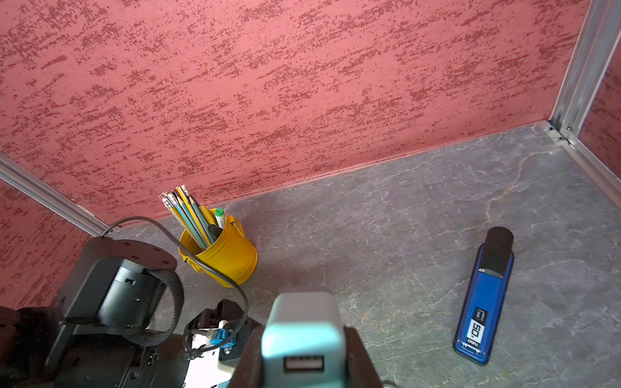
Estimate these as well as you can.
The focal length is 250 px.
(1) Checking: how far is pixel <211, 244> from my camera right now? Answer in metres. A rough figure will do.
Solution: 0.45 m
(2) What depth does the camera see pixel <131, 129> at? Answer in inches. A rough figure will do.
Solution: 21 in
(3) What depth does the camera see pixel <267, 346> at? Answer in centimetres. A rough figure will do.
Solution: 7 cm
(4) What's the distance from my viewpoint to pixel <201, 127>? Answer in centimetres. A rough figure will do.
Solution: 53 cm
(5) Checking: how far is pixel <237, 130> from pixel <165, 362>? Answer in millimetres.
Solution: 403 mm
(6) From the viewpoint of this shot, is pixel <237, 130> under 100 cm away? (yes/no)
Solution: yes
